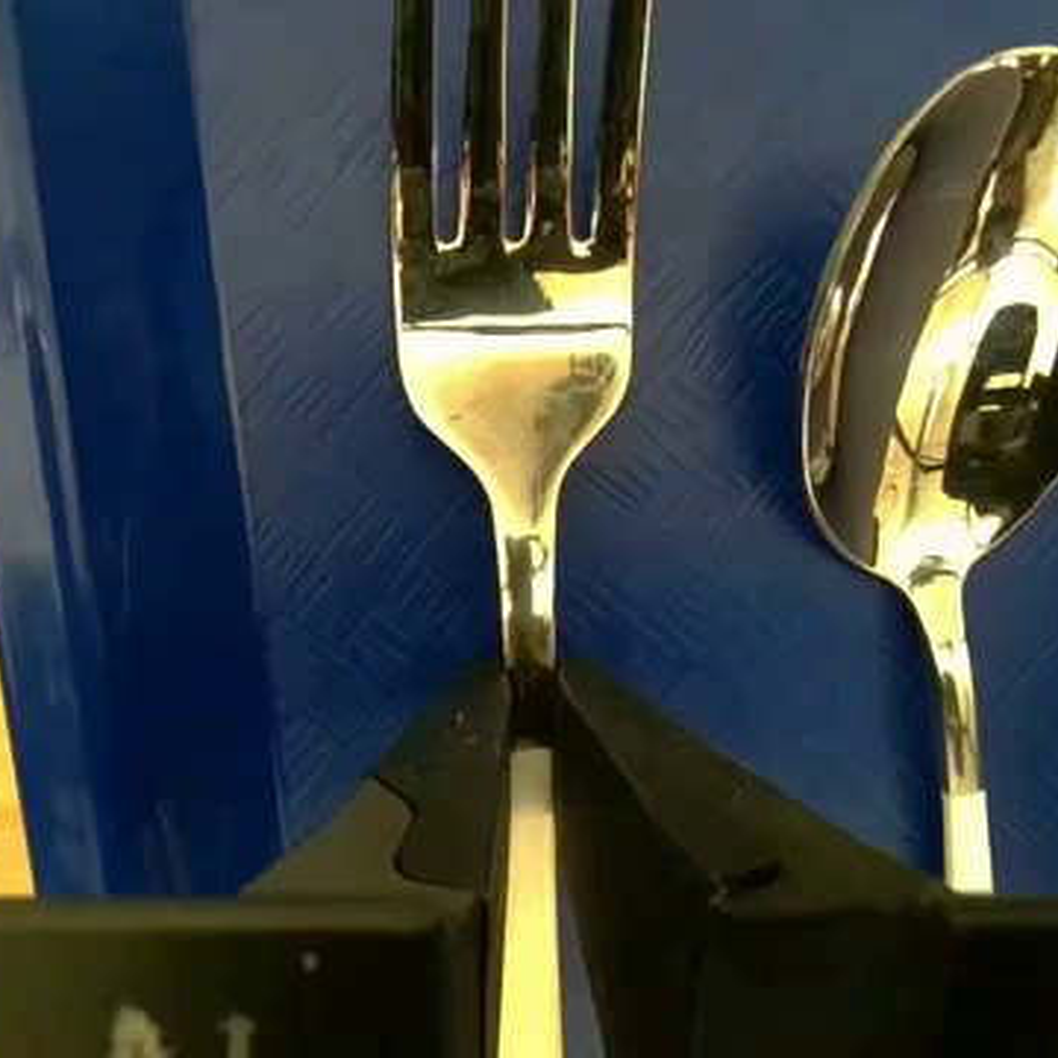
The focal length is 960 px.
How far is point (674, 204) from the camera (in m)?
0.109
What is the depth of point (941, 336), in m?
0.096
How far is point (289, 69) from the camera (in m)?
0.104
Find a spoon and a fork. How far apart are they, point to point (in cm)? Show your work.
Spoon: pixel (971, 295), depth: about 9.4 cm
Fork: pixel (512, 324), depth: about 10.3 cm
Difference across the image: about 4.5 cm
Depth difference = 10.3 - 9.4 = 0.9 cm
Distance = sqrt(difference across the image^2 + depth difference^2) = sqrt(4.5^2 + 0.9^2) = 4.6 cm
